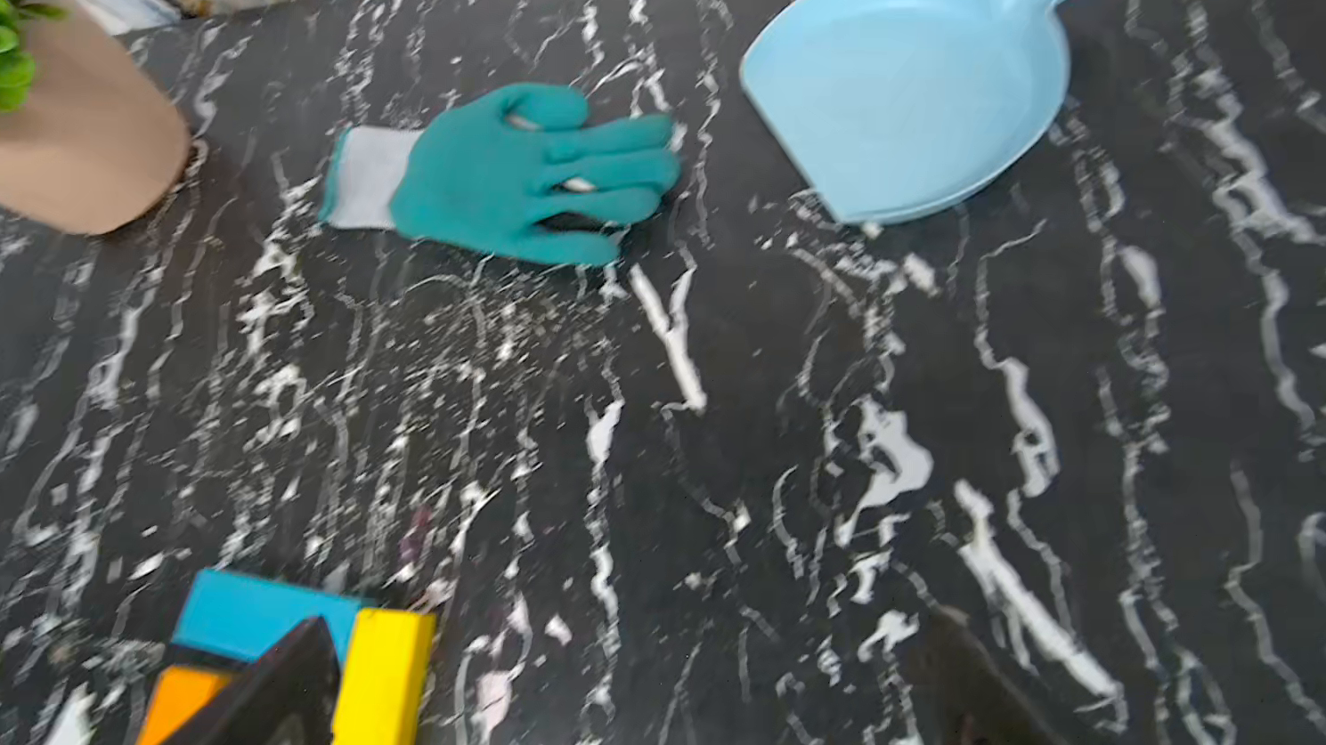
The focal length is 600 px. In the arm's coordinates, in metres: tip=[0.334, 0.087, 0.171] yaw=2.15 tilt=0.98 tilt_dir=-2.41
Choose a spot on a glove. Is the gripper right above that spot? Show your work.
Glove: at (508, 148)
Spot straight below the gripper: (731, 655)
Gap right in the picture: about -0.106 m
Gap up in the picture: about 0.233 m
Picture right, in the arm's axes = (cos(yaw), sin(yaw)) = (cos(2.15), sin(2.15)) = (-0.547, 0.837)
Picture up, in the arm's axes = (-sin(yaw), cos(yaw)) = (-0.837, -0.547)
Move = gap right * picture right + gap up * picture up = -0.106 * (-0.547, 0.837) + 0.233 * (-0.837, -0.547) = (-0.137, -0.216) m
New position = tip + move = (0.334, 0.087) + (-0.137, -0.216) = (0.197, -0.129) m
Distance to move = sqrt((-0.137)^2 + (-0.216)^2) = 0.256 m
Lined up (within 0.02 m)? 0.256 >= 0.02, so no
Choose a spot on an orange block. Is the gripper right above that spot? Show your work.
Orange block: at (188, 685)
Spot straight below the gripper: (731, 655)
Gap right in the picture: about -0.236 m
Gap up in the picture: about -0.013 m
Picture right, in the arm's axes = (cos(yaw), sin(yaw)) = (cos(2.15), sin(2.15)) = (-0.547, 0.837)
Picture up, in the arm's axes = (-sin(yaw), cos(yaw)) = (-0.837, -0.547)
Move = gap right * picture right + gap up * picture up = -0.236 * (-0.547, 0.837) + (-0.013) * (-0.837, -0.547) = (0.140, -0.190) m
New position = tip + move = (0.334, 0.087) + (0.140, -0.190) = (0.474, -0.103) m
Distance to move = sqrt(0.140^2 + (-0.190)^2) = 0.236 m
Lined up (within 0.02 m)? 0.236 >= 0.02, so no
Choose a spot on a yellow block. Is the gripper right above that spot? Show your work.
Yellow block: at (360, 733)
Spot straight below the gripper: (731, 655)
Gap right in the picture: about -0.147 m
Gap up in the picture: about -0.027 m
Picture right, in the arm's axes = (cos(yaw), sin(yaw)) = (cos(2.15), sin(2.15)) = (-0.547, 0.837)
Picture up, in the arm's axes = (-sin(yaw), cos(yaw)) = (-0.837, -0.547)
Move = gap right * picture right + gap up * picture up = -0.147 * (-0.547, 0.837) + (-0.027) * (-0.837, -0.547) = (0.103, -0.108) m
New position = tip + move = (0.334, 0.087) + (0.103, -0.108) = (0.437, -0.021) m
Distance to move = sqrt(0.103^2 + (-0.108)^2) = 0.149 m
Lined up (within 0.02 m)? 0.149 >= 0.02, so no
